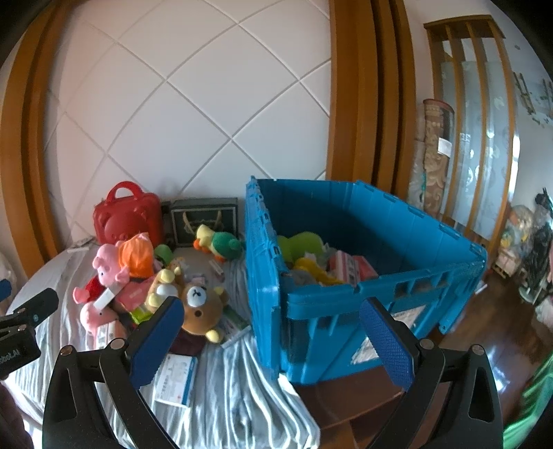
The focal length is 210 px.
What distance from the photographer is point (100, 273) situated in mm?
425

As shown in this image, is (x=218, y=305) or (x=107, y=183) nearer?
(x=218, y=305)

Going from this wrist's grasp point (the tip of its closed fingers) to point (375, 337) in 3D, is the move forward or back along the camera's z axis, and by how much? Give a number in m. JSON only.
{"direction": "back", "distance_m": 0.040}

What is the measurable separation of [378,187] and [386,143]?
0.223 meters

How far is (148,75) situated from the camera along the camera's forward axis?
60.5cm

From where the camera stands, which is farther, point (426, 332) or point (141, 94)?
point (141, 94)

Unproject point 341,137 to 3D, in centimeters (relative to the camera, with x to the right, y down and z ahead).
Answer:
(30.0, -42.5, 82.1)

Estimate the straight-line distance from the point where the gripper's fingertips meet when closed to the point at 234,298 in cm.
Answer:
46.3

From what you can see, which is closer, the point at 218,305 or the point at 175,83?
the point at 218,305

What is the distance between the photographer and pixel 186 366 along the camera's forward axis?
35.0cm

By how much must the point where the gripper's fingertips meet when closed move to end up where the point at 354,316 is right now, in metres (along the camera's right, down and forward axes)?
(0.094, 0.058, 0.093)

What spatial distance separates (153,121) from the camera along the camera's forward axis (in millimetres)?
710

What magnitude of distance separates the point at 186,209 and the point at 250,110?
493mm

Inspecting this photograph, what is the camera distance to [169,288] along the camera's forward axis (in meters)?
0.406

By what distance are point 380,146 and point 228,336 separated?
0.984 metres

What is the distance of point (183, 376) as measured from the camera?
0.328 metres

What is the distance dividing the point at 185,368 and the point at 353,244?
2.110 feet

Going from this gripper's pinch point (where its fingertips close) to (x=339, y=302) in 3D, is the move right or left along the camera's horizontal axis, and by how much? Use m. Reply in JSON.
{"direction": "right", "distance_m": 0.065}

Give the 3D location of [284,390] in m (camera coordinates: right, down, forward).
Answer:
(0.023, 0.287, 0.319)

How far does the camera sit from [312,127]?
2.884 ft

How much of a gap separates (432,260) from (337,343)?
1.008 ft

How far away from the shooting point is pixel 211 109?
0.754m

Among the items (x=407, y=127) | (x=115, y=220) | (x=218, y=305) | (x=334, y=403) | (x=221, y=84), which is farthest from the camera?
(x=407, y=127)

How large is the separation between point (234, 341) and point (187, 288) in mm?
157

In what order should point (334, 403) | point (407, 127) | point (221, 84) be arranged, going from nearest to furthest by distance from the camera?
point (334, 403) < point (221, 84) < point (407, 127)

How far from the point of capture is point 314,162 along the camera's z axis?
3.121 feet

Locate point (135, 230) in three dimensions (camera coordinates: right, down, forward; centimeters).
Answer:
(-51.0, -1.9, 67.7)
